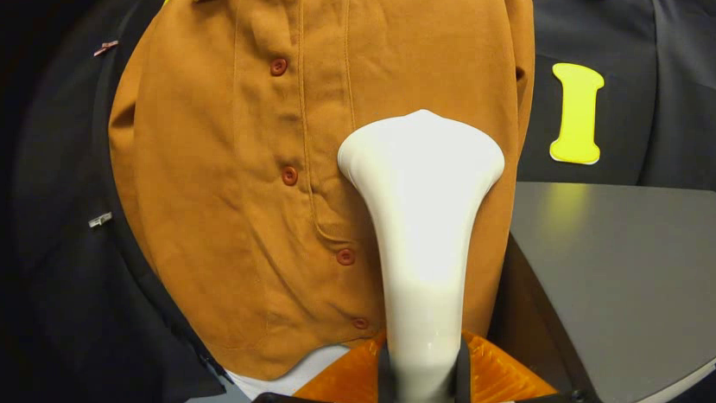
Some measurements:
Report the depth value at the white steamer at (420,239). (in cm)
About 12.1cm
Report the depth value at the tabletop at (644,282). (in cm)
About 9.8cm
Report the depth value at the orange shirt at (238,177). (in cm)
About 21.7cm
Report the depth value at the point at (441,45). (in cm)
About 16.3cm
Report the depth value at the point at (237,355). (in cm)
About 28.1cm
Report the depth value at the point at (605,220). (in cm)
About 18.3cm
